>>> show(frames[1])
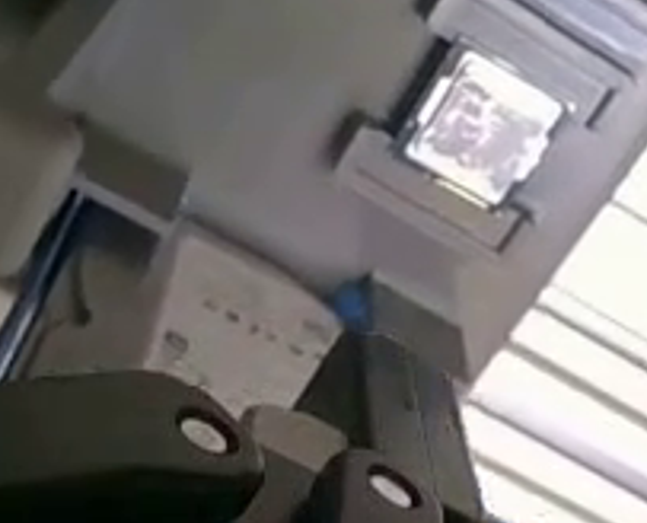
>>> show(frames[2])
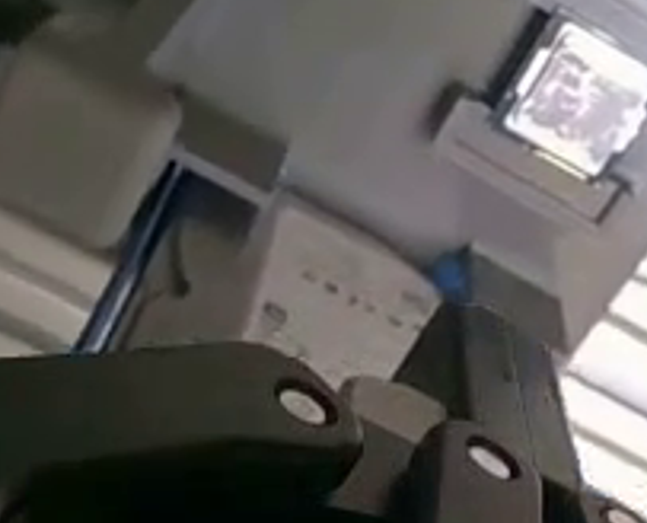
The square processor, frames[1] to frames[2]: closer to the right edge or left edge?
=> Right edge
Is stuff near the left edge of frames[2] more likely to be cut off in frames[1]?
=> Yes
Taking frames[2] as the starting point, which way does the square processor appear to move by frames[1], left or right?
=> Left
